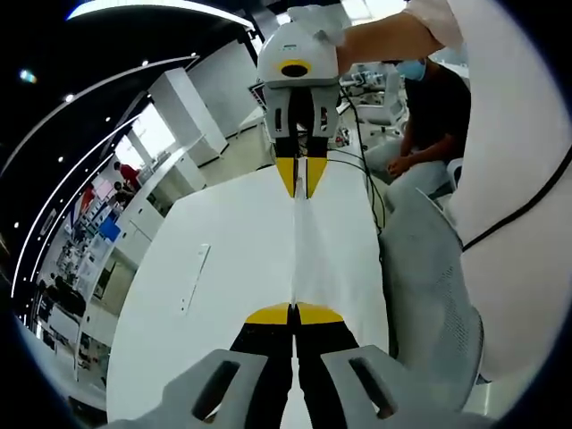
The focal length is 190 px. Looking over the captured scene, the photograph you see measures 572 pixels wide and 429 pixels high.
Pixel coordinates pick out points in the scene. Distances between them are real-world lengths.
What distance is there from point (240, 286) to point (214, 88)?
5283 millimetres

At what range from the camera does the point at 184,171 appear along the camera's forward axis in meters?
2.814

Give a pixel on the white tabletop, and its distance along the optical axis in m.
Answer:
(206, 268), 0.595 m

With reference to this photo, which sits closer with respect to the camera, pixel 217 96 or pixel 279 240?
pixel 279 240

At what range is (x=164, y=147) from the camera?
4360 millimetres

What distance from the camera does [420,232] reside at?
0.289m

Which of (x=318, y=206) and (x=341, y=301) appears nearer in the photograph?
(x=341, y=301)

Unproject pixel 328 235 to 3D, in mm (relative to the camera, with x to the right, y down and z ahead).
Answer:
(102, 57, 501)

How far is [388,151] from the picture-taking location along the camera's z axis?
971mm

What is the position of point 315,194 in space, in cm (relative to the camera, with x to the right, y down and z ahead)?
(8.6, -6.8, 63.6)

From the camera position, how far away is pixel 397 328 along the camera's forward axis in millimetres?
277

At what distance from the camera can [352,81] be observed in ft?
9.541

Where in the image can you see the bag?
[308,255]

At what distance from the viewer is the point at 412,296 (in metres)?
0.275

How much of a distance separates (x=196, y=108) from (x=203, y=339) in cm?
468.0

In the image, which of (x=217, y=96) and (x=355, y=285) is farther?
(x=217, y=96)

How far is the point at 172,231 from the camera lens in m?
0.892

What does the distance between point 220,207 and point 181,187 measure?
269.3 cm

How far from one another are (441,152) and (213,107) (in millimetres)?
5350
